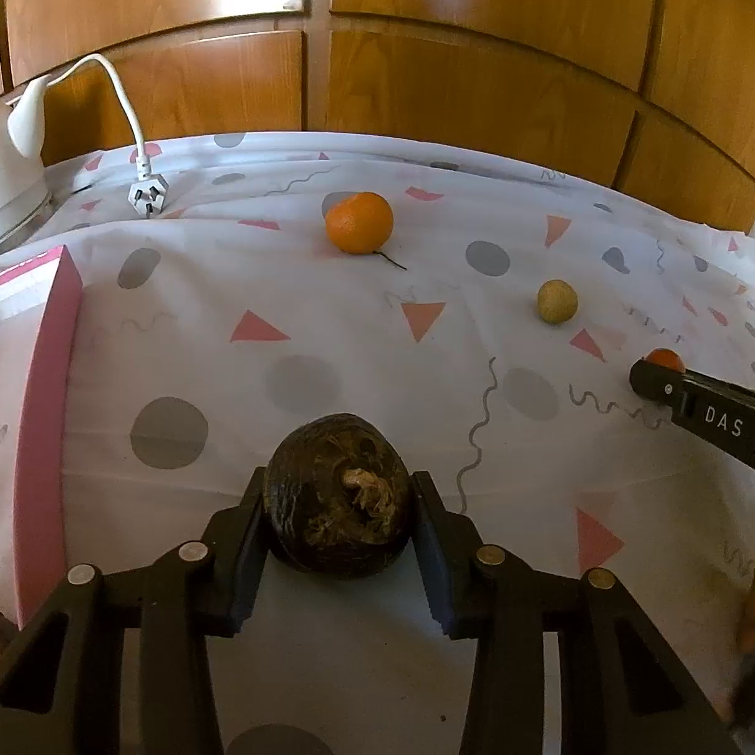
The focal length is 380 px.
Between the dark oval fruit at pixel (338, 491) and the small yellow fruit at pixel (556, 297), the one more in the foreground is the dark oval fruit.
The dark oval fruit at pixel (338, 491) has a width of 4.0 cm.
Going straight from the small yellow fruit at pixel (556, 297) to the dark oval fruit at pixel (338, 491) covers 17.1 cm.
